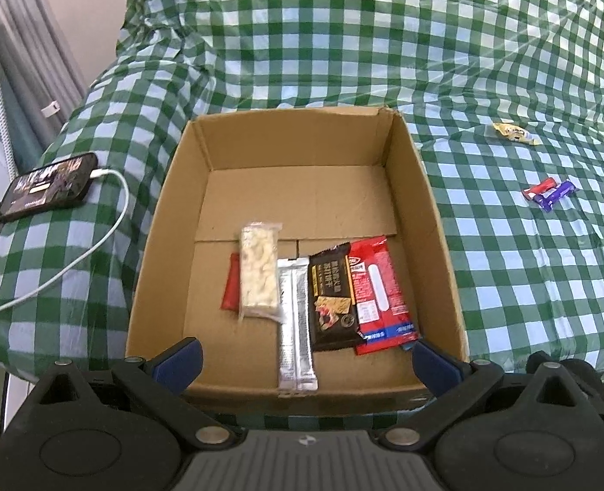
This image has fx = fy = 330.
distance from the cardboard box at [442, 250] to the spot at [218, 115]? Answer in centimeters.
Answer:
31.4
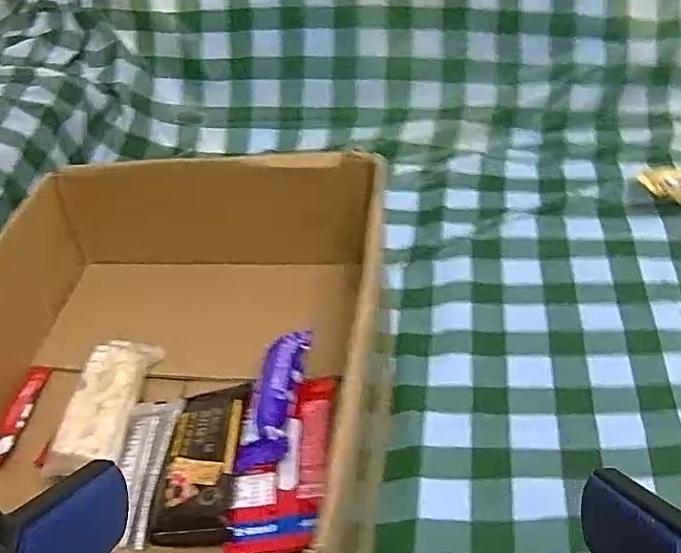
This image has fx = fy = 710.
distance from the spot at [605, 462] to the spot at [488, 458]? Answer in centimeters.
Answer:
7.6
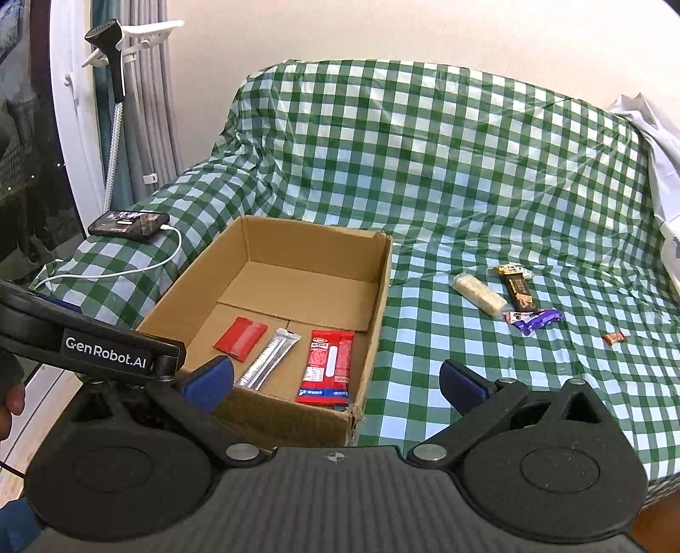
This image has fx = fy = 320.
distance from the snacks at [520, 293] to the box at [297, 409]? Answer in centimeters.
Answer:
50.2
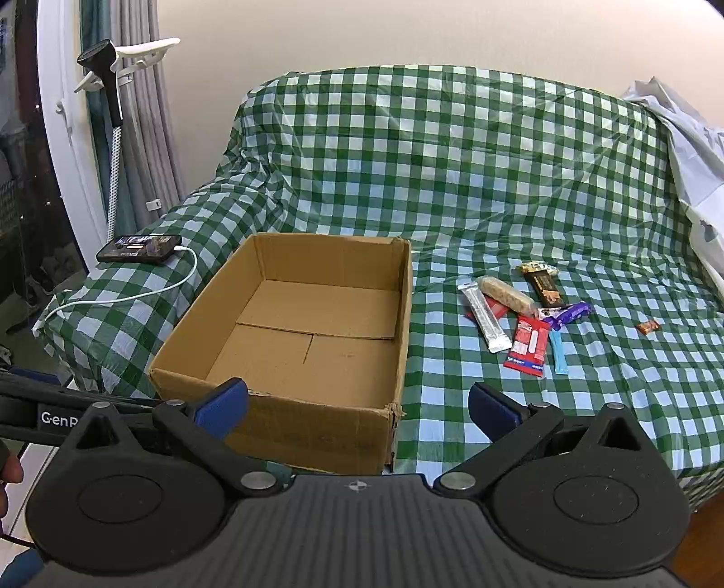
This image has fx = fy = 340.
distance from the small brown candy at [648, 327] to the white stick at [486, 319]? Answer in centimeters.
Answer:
36.6
